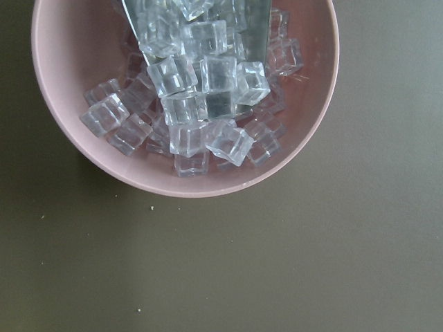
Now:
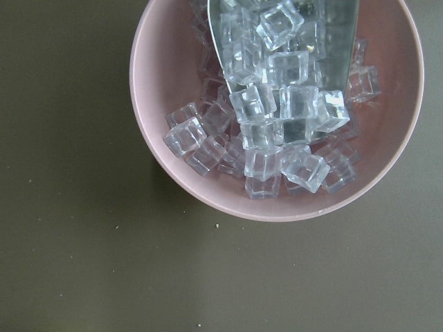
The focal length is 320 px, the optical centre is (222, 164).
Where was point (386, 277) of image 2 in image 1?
[319, 246]
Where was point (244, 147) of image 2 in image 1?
[167, 123]
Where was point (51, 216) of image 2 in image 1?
out of view
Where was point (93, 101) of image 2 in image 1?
[6, 81]
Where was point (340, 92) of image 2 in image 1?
[260, 63]
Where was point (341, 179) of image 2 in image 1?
[267, 151]
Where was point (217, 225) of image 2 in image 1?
[151, 207]
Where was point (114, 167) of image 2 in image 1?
[35, 152]
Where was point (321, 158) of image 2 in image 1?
[242, 130]
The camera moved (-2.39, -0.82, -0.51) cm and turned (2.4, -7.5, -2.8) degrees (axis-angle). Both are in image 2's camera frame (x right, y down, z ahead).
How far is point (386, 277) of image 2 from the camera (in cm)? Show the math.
Match in image 1: (319, 246)
Lens distortion: small
Corrected for the turn = (319, 246) rotated by (-2.4, 7.5, 2.8) degrees = (364, 271)
Parallax in x = 364 − 386 = -22 px
Pixels from centre = 364 − 222 = 142 px
Depth = (focal length × move right − pixels from centre × move ahead) ÷ parallax = (320 × (-2.39) − 142 × (-0.51)) ÷ (-22) = (-764.8 − (-72.42)) ÷ (-22) = -692.38 ÷ (-22) = 31.5 cm
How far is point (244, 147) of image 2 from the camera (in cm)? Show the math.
Match in image 1: (167, 123)
Lens distortion: small
Corrected for the turn = (167, 123) rotated by (-2.4, 7.5, 2.8) degrees = (211, 135)
Parallax in x = 211 − 244 = -33 px
Pixels from centre = 211 − 222 = -11 px
Depth = (focal length × move right − pixels from centre × move ahead) ÷ parallax = (320 × (-2.39) − (-11) × (-0.51)) ÷ (-33) = (-764.8 − 5.61) ÷ (-33) = -770.41 ÷ (-33) = 23.3 cm
